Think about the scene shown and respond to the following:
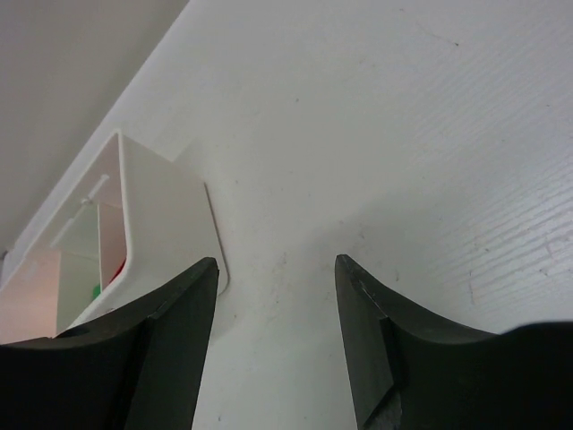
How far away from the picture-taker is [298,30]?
316mm

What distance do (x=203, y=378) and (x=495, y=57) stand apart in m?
0.29

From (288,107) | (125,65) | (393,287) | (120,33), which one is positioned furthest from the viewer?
(125,65)

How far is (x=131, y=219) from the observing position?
22.6 cm

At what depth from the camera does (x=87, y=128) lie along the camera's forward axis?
2.113 feet

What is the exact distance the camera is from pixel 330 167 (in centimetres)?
25.0

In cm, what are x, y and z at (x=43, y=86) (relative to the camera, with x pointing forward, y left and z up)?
(56.2, 39.4, 21.1)

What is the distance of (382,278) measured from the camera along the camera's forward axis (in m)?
0.20

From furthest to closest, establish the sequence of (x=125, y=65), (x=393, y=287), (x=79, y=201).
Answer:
(x=125, y=65)
(x=79, y=201)
(x=393, y=287)

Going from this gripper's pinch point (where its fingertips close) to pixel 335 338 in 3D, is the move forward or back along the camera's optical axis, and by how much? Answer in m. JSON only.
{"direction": "forward", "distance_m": 0.064}

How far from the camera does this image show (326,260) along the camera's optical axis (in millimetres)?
232

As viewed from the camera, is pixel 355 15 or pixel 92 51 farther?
pixel 92 51

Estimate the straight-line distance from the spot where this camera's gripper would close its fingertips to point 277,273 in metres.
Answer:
0.11

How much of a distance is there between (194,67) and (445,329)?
1.432 ft

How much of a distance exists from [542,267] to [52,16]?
634 mm

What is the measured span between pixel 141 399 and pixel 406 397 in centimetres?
5.3

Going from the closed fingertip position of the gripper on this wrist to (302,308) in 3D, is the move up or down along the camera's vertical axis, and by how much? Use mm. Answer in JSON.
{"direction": "down", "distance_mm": 41}

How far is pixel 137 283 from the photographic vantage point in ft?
0.73

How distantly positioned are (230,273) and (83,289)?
0.592 feet

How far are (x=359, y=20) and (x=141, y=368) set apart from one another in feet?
0.93

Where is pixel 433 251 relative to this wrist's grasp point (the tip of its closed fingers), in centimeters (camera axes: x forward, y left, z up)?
(4.0, -8.3, 0.1)

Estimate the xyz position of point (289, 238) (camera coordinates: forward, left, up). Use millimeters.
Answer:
(257, -1, -15)

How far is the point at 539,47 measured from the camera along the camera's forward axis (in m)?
0.18

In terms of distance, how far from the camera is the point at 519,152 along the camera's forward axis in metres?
0.17

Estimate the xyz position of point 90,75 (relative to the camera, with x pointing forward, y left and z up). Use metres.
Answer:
(0.572, 0.323, 0.232)

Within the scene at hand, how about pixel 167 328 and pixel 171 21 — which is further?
pixel 171 21

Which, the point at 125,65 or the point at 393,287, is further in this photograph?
the point at 125,65
